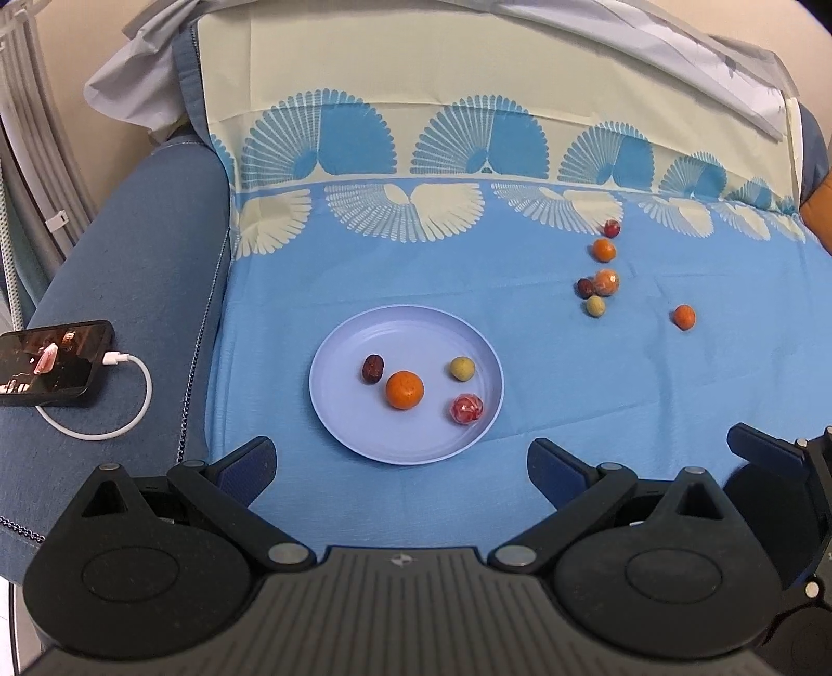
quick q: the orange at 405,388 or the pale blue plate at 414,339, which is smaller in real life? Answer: orange
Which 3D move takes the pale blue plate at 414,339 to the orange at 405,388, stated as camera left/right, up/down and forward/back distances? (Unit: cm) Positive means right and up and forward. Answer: [-1.0, -4.9, -6.9]
